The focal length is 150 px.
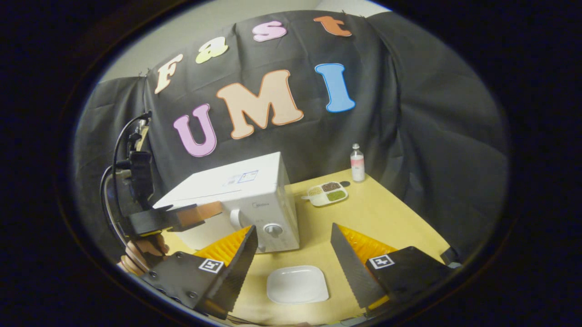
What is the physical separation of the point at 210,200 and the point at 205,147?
52.6 centimetres

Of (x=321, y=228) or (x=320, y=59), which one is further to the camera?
(x=320, y=59)

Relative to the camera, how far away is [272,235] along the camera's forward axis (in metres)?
0.304

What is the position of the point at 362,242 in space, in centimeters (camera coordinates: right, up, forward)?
(5.9, -7.0, 9.3)

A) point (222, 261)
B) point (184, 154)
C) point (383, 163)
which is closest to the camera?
point (222, 261)

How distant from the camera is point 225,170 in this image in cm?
45.0

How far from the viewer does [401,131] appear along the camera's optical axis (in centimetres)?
64.6

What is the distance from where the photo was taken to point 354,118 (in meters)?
0.632

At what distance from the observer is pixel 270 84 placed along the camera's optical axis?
1.801 feet

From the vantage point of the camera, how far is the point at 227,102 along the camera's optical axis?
0.575 m

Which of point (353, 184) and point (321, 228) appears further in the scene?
point (353, 184)

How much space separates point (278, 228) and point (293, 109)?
54.8 centimetres

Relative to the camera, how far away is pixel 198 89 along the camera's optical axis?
0.534 meters

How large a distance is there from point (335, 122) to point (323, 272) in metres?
0.676

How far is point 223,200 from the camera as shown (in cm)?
27.2

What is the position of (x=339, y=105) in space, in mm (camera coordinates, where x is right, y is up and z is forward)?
(233, 336, 604)

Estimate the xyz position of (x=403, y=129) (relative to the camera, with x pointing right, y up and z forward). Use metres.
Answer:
(0.655, 0.248, 0.624)

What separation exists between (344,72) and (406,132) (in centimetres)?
51.1

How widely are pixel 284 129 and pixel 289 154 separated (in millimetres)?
140

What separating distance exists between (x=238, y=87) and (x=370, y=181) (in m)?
0.784

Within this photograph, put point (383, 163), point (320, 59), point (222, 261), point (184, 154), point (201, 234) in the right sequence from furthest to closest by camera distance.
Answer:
point (383, 163) → point (184, 154) → point (320, 59) → point (201, 234) → point (222, 261)

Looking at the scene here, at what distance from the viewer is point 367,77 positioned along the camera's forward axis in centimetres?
52.7
